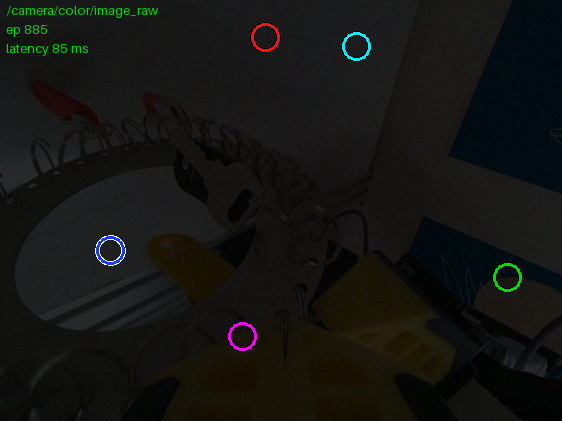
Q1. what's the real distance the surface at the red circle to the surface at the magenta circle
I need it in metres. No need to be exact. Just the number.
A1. 0.31

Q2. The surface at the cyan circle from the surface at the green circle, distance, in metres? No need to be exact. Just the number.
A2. 0.48

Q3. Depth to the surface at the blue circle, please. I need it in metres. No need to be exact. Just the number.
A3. 0.29

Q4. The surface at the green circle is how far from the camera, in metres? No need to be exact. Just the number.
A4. 0.61

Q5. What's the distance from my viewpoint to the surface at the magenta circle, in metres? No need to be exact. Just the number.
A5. 0.08

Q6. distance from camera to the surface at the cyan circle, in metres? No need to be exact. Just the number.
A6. 0.46

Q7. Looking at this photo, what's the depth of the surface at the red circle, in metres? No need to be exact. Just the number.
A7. 0.33

